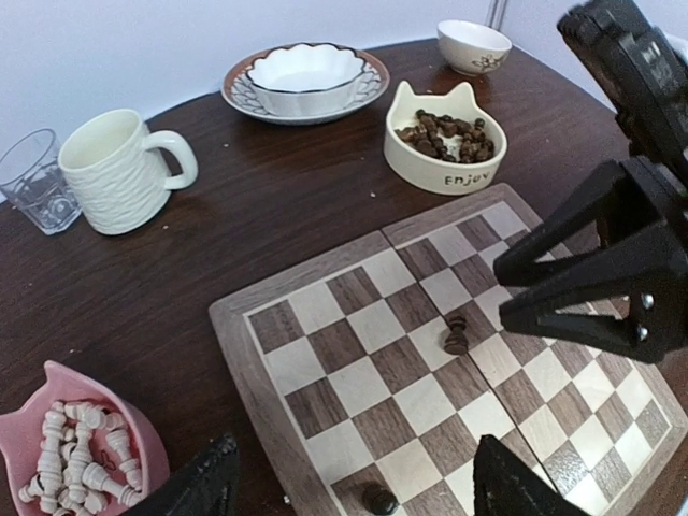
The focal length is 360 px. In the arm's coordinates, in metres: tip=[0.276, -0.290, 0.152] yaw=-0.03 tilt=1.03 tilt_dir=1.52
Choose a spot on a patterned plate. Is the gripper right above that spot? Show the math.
Patterned plate: at (242, 97)
Where the gripper would land: (350, 473)
Error right in the picture ≈ -0.129 m
Error up in the picture ≈ 0.365 m
Picture right, in the arm's axes = (cos(yaw), sin(yaw)) = (cos(-0.03), sin(-0.03)) = (1.000, -0.030)
Picture up, in the arm's axes = (-sin(yaw), cos(yaw)) = (0.030, 1.000)
Move = error right × picture right + error up × picture up = -0.129 × (1.000, -0.030) + 0.365 × (0.030, 1.000) = (-0.118, 0.369) m
Goal = tip + move = (0.276, -0.290) + (-0.118, 0.369) = (0.158, 0.079) m
Length of the move = √((-0.118)² + 0.369²) = 0.387 m
Lined up (within 0.02 m)? 0.387 ≥ 0.02, so no
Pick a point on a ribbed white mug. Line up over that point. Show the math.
Ribbed white mug: at (113, 177)
Where the gripper would land: (350, 473)
Error right in the picture ≈ -0.205 m
Error up in the picture ≈ 0.199 m
Picture right, in the arm's axes = (cos(yaw), sin(yaw)) = (cos(-0.03), sin(-0.03)) = (1.000, -0.030)
Picture up, in the arm's axes = (-sin(yaw), cos(yaw)) = (0.030, 1.000)
Move = error right × picture right + error up × picture up = -0.205 × (1.000, -0.030) + 0.199 × (0.030, 1.000) = (-0.199, 0.205) m
Goal = tip + move = (0.276, -0.290) + (-0.199, 0.205) = (0.077, -0.085) m
Length of the move = √((-0.199)² + 0.205²) = 0.286 m
Lined up before the move (within 0.02 m)? 0.286 ≥ 0.02, so no
